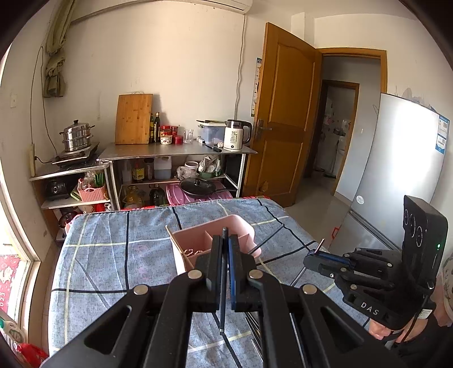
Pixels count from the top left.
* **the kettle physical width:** 0.2 m
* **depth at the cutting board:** 1.2 m
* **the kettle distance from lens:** 1.3 m
